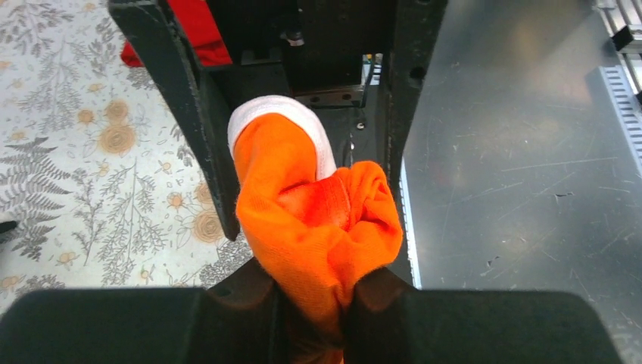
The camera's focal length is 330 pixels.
Let me know the depth of the spot at column 286, row 26. Measure in millimeters. Format: JSON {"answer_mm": 165}
Camera-to-spot at column 313, row 252 range, in millimeters? Format: JSON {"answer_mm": 84}
how far away is the spot at column 569, row 108 from the camera in this shot
Measure in millimeters. Format: JSON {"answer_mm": 478}
